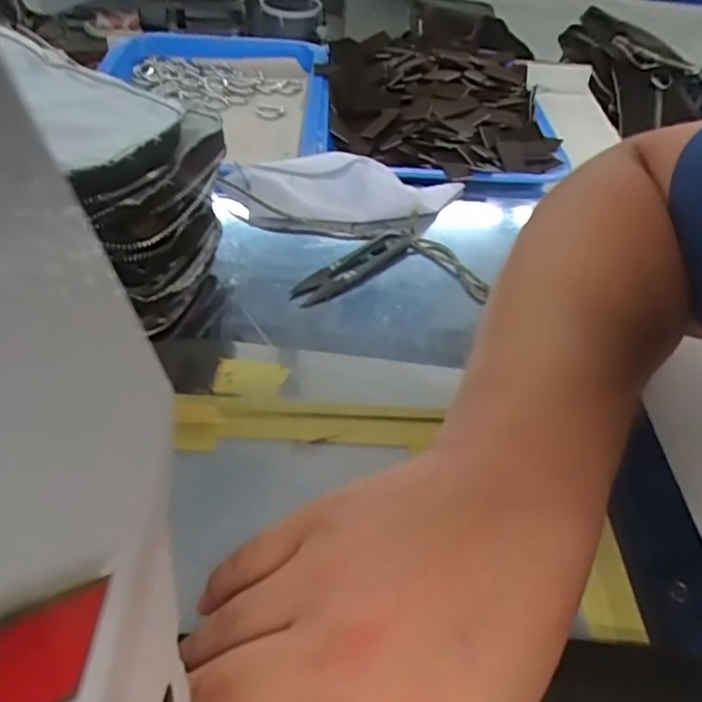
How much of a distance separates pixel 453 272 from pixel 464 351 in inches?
2.90

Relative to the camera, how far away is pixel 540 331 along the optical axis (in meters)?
0.248

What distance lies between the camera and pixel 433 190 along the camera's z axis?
1.532ft

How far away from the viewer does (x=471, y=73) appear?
588mm

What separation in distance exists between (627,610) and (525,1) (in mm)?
1802

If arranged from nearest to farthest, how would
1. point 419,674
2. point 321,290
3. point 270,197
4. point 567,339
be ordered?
point 419,674 → point 567,339 → point 321,290 → point 270,197

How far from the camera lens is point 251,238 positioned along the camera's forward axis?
0.420 meters

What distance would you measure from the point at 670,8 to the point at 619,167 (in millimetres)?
1771

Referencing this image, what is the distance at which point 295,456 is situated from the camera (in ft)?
0.977

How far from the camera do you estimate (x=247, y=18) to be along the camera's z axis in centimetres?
215.6

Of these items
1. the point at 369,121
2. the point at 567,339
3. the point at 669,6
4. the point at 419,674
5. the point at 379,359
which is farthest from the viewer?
the point at 669,6

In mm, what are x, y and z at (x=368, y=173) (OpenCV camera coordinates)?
(13, -139, 453)

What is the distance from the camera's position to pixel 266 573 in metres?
0.202

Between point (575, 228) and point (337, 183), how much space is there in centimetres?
21.0

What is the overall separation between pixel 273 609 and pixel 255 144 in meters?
0.451

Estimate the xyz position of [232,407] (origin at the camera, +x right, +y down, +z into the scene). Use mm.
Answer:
(-64, 31, 313)

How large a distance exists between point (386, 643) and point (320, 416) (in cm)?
15.4

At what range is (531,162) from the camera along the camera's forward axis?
50.2 centimetres

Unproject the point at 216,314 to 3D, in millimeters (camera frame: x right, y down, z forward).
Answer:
(-88, -24, 379)

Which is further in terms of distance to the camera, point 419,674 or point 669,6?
point 669,6

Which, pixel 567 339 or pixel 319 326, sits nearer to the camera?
pixel 567 339

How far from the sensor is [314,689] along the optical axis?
0.569 feet

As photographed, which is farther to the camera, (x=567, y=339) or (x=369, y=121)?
(x=369, y=121)
